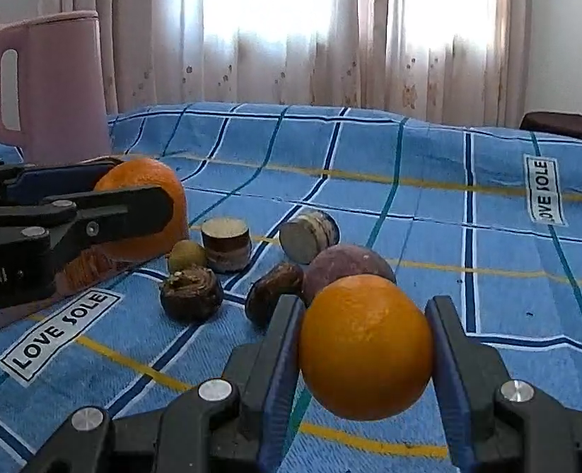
1. Of the spot at pixel (327,51) and the blue checked cloth seen at (63,334), which lies nearer to the camera?
1. the spot at pixel (327,51)
2. the blue checked cloth seen at (63,334)
2.
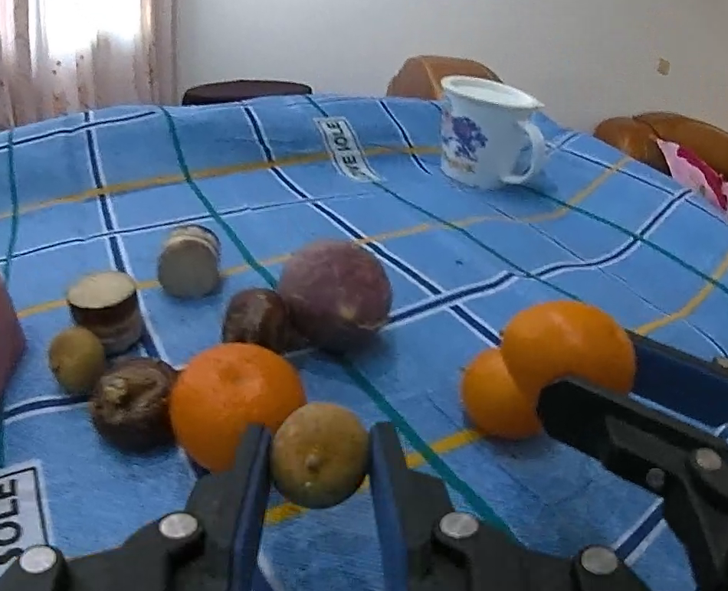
2. Of the purple round fruit seen at (335,295) and the spot at pixel (552,341), which lies nearer to the camera?
1. the purple round fruit seen at (335,295)
2. the spot at pixel (552,341)
2.
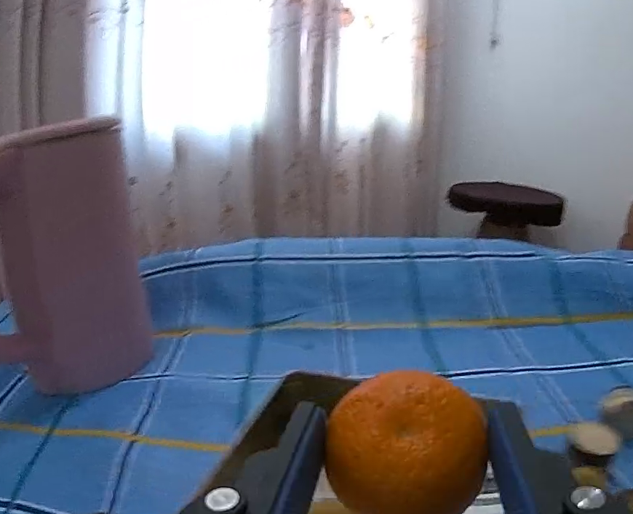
3. Of the pink jug seen at (55,263) and the spot at pixel (562,475), which lies nearer to the camera?
1. the pink jug seen at (55,263)
2. the spot at pixel (562,475)
2.
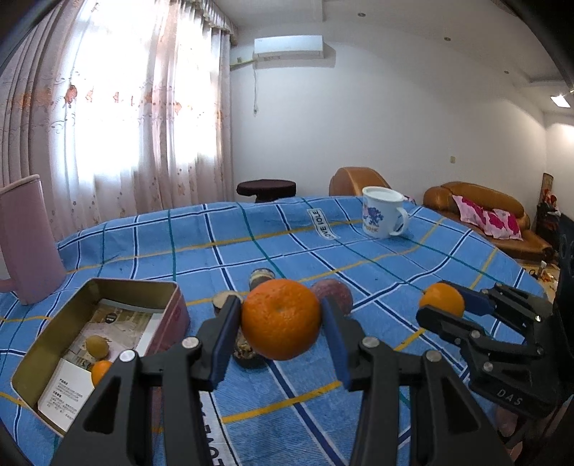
4. Of the spot at pixel (334,201) and the counter seen at (376,272), which lies nearer to the camera?
1. the counter seen at (376,272)
2. the spot at pixel (334,201)
1.
